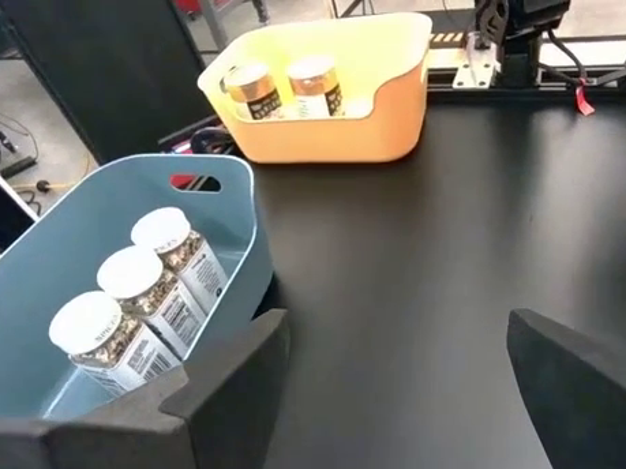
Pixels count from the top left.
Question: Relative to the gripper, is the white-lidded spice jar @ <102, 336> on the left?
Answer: yes

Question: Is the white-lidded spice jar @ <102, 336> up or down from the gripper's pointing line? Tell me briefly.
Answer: Go down.

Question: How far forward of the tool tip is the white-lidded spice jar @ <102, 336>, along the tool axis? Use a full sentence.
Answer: In the pointing direction, the distance still to close between the jaws and the white-lidded spice jar @ <102, 336> is 172 mm.

